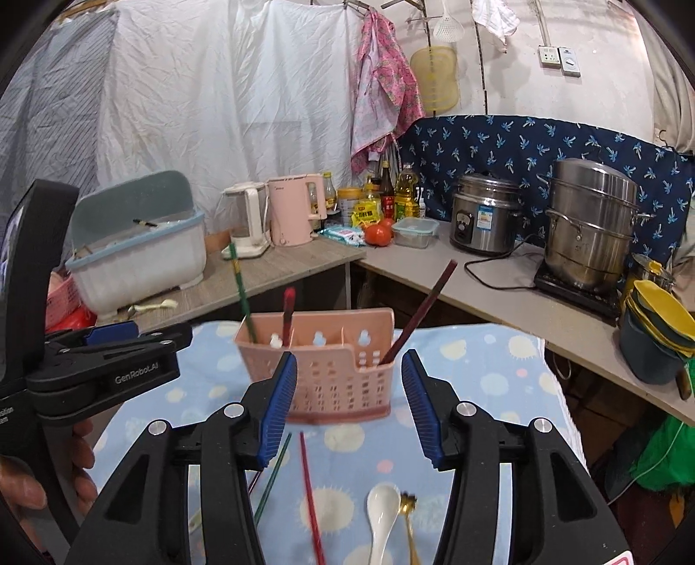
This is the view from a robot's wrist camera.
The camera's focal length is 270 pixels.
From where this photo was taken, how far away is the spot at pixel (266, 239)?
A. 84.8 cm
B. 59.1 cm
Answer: A
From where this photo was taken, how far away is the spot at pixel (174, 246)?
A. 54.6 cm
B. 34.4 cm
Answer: A
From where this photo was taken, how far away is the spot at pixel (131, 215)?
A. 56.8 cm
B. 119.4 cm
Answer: A
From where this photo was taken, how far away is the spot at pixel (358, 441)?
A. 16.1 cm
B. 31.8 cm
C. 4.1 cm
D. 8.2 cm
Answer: B
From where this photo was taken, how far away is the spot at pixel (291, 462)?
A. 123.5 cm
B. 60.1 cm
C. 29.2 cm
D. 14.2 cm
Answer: C
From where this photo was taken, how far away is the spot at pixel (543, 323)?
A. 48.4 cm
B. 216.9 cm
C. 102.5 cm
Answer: A
